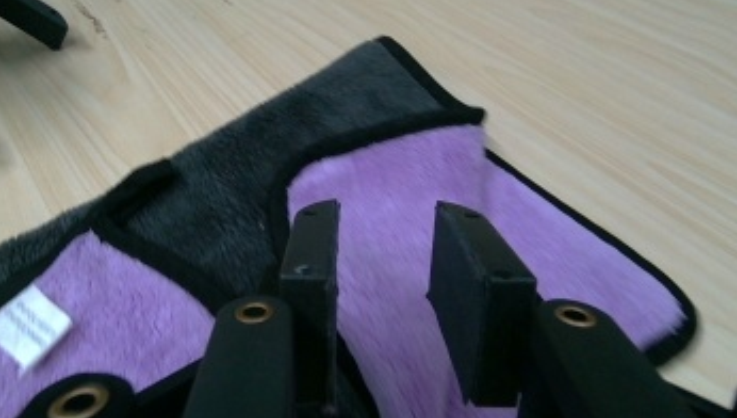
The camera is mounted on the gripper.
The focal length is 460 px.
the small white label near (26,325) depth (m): 0.157
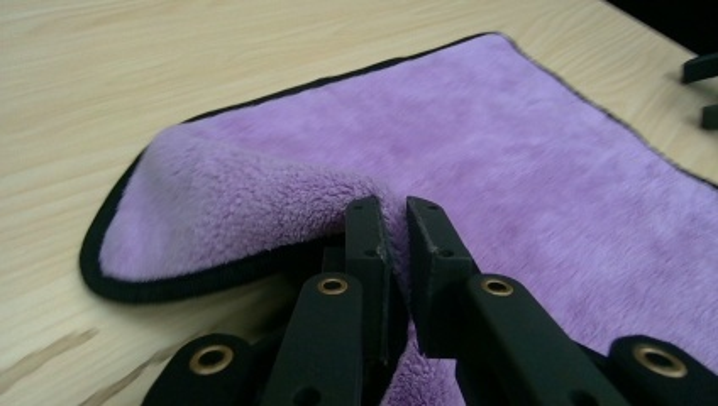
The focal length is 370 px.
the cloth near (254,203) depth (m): 0.103
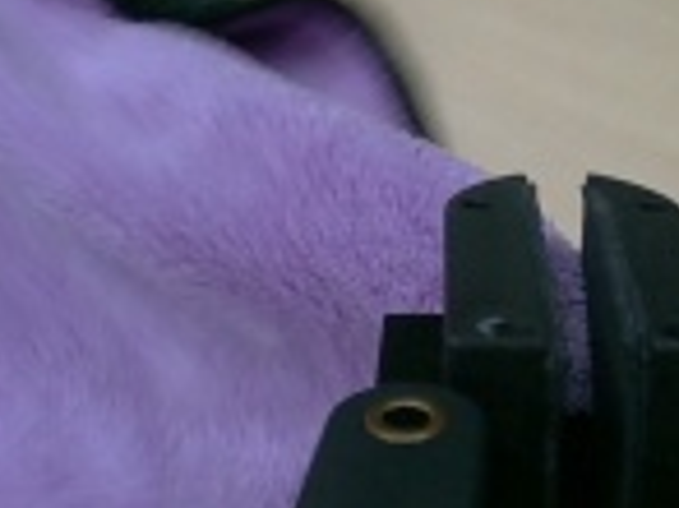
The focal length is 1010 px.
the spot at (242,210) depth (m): 0.205
